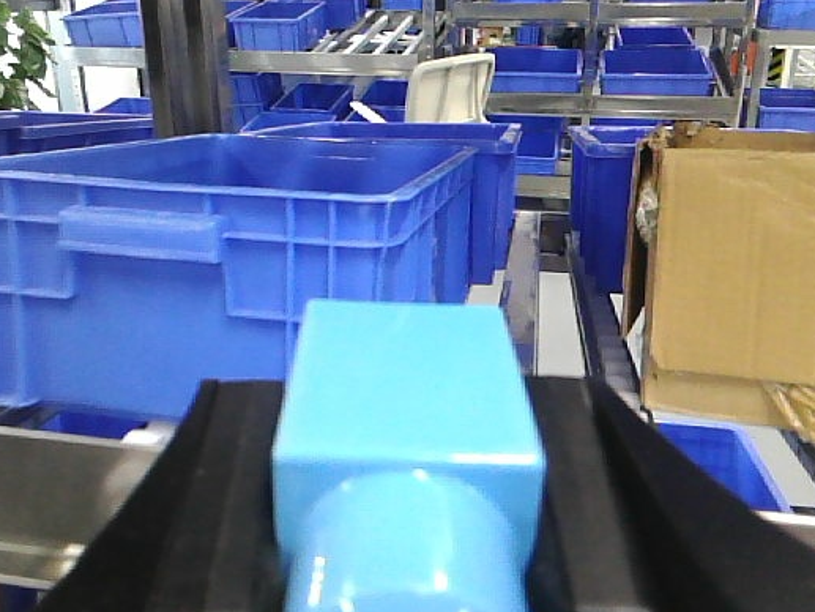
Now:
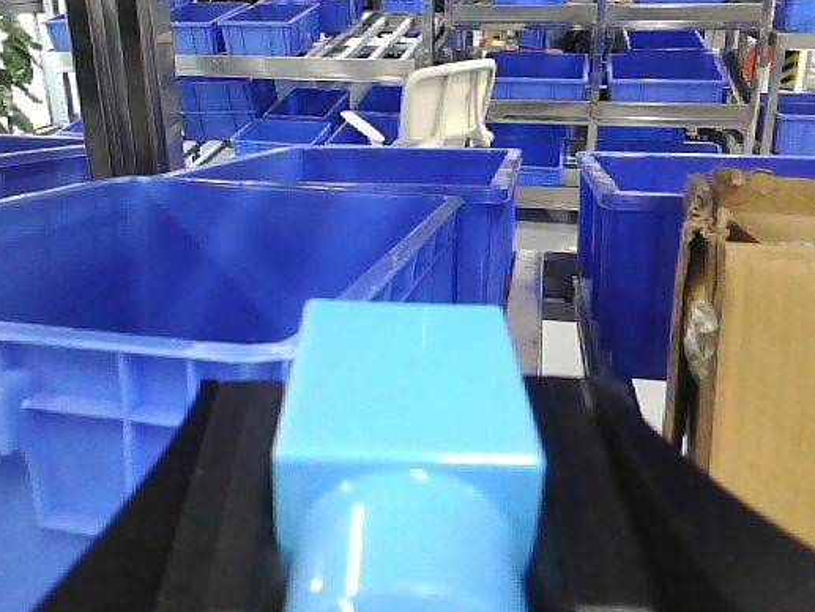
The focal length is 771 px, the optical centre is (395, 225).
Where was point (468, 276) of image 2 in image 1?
[481, 217]
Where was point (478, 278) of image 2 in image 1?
[488, 219]
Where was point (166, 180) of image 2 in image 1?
[237, 137]
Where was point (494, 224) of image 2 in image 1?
[502, 172]
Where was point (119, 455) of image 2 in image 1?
[280, 268]
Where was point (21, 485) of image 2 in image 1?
[212, 294]
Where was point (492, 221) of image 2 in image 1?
[500, 169]
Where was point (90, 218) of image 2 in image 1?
[183, 164]
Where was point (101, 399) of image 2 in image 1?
[270, 233]
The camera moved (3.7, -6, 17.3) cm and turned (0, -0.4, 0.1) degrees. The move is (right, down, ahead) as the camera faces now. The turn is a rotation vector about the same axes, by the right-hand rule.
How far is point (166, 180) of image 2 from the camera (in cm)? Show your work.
In image 1: (237, 137)
Lens distortion: small
Corrected for the turn = (237, 137) rotated by (0, 0.4, -0.1) degrees = (242, 137)
Disparity in x = 242 - 166 = 76 px
Pixels from centre = 242 - 395 = -153 px
Depth = (focal length * move right - pixels from centre * move ahead) / disparity = (771 * 3.7 - (-153) * 17.3) / 76 = (2852.7 - (-2646.9)) / 76 = 5499.6 / 76 = 72.4 cm
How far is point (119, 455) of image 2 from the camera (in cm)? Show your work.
In image 1: (280, 268)
Lens distortion: small
Corrected for the turn = (280, 268) rotated by (0, 0.4, -0.1) degrees = (286, 268)
Disparity in y = 268 - 455 = -187 px
Pixels from centre = 268 - 225 = 43 px
Depth = (focal length * move down - pixels from centre * move ahead) / disparity = (771 * (-6) - 43 * 17.3) / (-187) = (-4626 - 743.9) / (-187) = -5369.9 / (-187) = 28.7 cm
